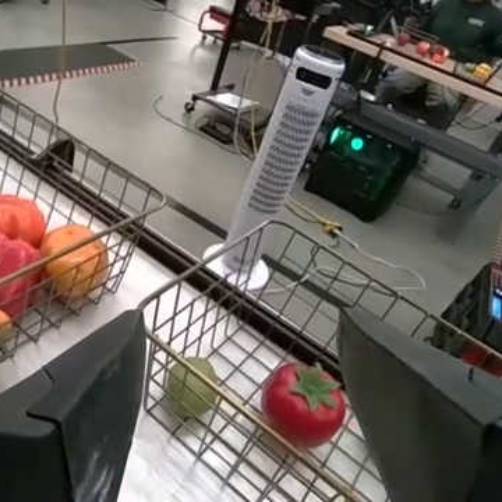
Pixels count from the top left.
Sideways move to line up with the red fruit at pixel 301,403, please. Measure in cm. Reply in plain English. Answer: The off-center distance of the red fruit at pixel 301,403 from the gripper centerline is 7 centimeters right.
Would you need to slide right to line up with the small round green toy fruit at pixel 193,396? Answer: No.
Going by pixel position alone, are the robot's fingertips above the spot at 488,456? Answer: Yes.
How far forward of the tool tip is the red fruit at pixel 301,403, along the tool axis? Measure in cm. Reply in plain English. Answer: The remaining forward travel before the fingers are even with the red fruit at pixel 301,403 is 21 centimeters.
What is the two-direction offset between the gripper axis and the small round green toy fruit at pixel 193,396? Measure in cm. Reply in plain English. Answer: The sideways and vertical offset from the gripper's axis to the small round green toy fruit at pixel 193,396 is 2 centimeters left and 19 centimeters down.
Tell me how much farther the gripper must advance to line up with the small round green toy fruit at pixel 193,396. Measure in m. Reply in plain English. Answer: The small round green toy fruit at pixel 193,396 lies ahead of the gripper tips, along the gripper axis, by 0.22 meters.
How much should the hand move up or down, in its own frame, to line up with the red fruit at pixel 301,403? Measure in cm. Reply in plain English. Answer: For the arm to point straight at the red fruit at pixel 301,403, its up/down shift in the gripper's frame is 19 centimeters down.
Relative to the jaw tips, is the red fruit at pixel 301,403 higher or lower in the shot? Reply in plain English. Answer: The red fruit at pixel 301,403 is lower in the shot.
